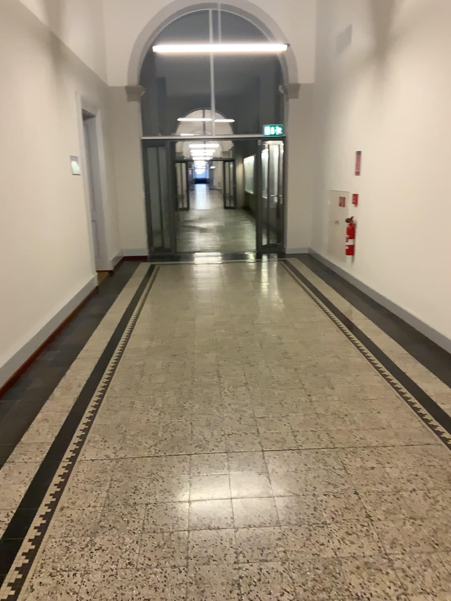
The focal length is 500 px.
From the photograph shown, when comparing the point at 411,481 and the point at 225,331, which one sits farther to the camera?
the point at 225,331

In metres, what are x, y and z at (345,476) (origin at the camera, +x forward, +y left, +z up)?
(2.52, -0.61, -0.92)

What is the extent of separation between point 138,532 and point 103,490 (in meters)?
0.37

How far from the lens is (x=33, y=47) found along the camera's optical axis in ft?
14.8

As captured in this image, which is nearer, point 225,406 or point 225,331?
point 225,406

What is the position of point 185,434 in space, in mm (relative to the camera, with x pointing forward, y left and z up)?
(2963, 230, -831)

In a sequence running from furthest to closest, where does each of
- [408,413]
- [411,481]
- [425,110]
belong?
[425,110] > [408,413] > [411,481]

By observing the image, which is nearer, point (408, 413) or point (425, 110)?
point (408, 413)

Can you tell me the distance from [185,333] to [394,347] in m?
1.90

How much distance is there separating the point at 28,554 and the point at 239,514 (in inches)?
35.3

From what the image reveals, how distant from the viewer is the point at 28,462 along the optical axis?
2.69 meters

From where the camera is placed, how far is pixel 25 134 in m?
4.30

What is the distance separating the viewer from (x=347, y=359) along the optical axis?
410cm

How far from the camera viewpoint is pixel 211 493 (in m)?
2.41

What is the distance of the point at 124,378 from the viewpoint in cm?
381

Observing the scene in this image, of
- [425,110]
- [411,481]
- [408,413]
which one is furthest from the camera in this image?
[425,110]

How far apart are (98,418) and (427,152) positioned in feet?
11.7

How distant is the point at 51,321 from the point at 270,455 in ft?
9.66

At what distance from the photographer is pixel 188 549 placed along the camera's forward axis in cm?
206

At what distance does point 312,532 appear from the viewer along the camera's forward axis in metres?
2.13

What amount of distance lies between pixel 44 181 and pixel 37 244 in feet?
2.24

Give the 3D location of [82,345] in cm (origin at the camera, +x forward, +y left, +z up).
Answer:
(452, 128, -46)

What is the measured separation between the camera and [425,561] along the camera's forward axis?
6.46 ft
